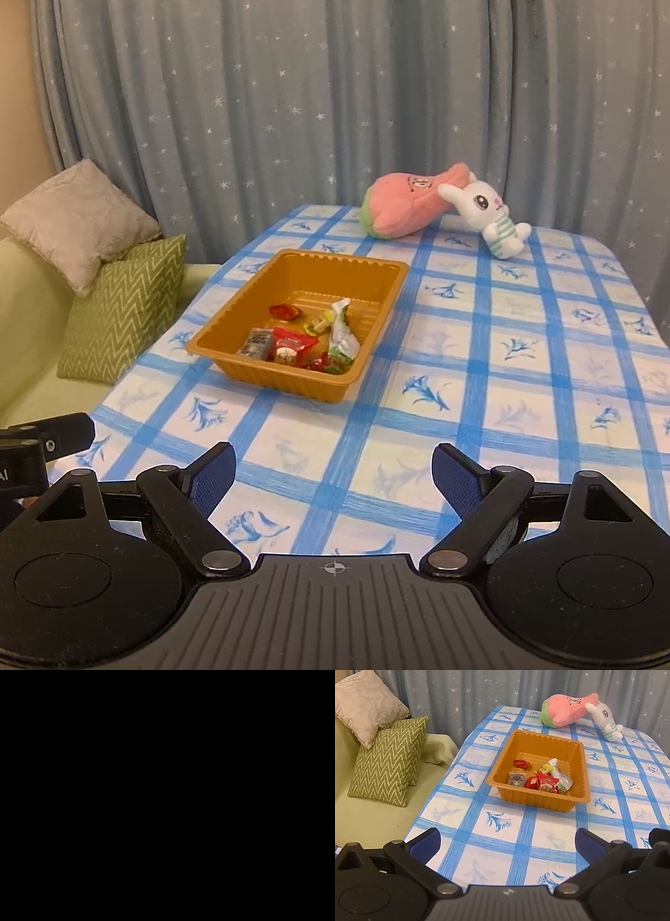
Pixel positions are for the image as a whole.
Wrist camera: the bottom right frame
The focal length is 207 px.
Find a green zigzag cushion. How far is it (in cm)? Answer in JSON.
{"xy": [389, 762], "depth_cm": 84.0}
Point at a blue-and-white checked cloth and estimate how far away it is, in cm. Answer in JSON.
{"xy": [637, 776], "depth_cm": 57.3}
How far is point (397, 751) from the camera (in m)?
0.852
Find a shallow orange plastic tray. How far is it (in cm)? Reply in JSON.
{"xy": [580, 770], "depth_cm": 49.2}
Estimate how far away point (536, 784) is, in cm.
48.2
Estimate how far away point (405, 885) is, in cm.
5.7
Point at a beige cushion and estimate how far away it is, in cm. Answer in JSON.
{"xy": [364, 704], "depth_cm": 81.6}
